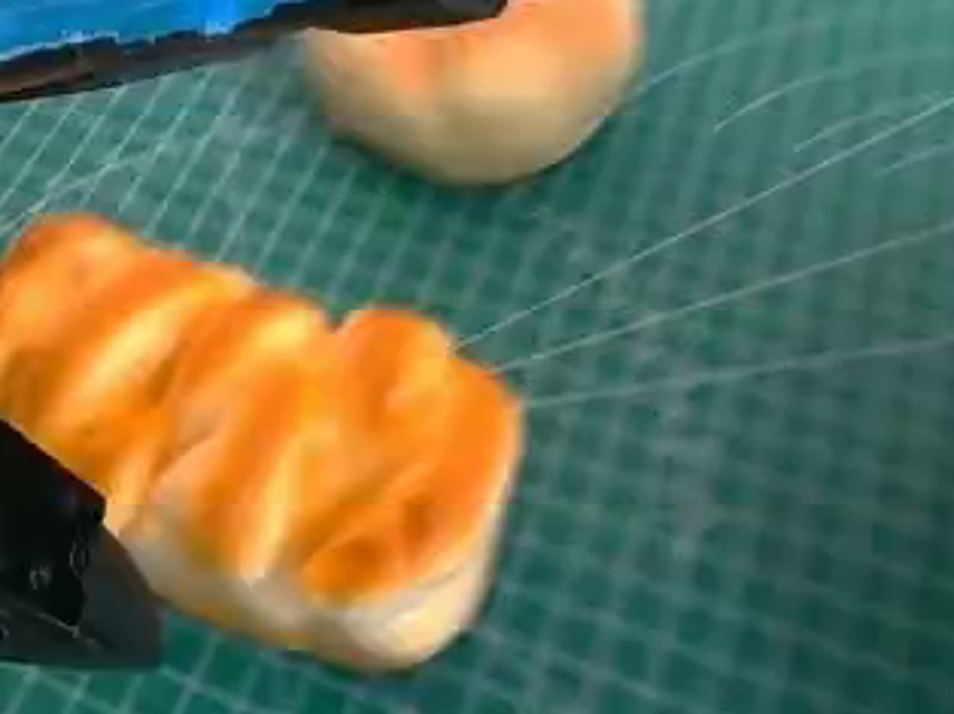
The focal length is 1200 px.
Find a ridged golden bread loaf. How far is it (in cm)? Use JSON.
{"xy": [247, 463], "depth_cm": 19.1}
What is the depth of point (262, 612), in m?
0.191
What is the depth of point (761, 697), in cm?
20.7
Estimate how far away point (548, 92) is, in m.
0.257
